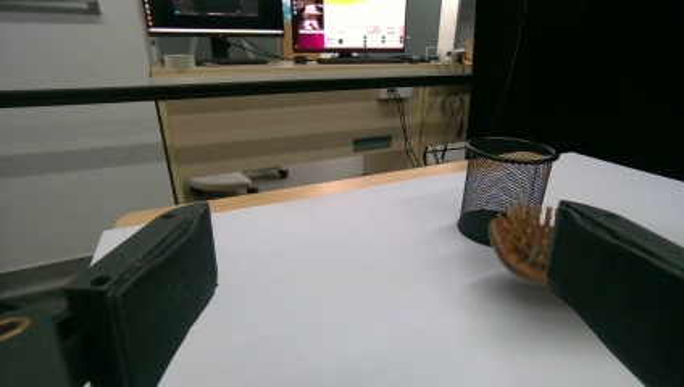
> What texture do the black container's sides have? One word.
Mesh
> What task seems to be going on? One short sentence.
The gripper seems to be reaching for or handling a wooden hairbrush near a pen holder.
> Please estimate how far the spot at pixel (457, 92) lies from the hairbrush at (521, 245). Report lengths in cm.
around 166.9 cm
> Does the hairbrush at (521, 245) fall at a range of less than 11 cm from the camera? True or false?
false
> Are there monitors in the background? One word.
Yes
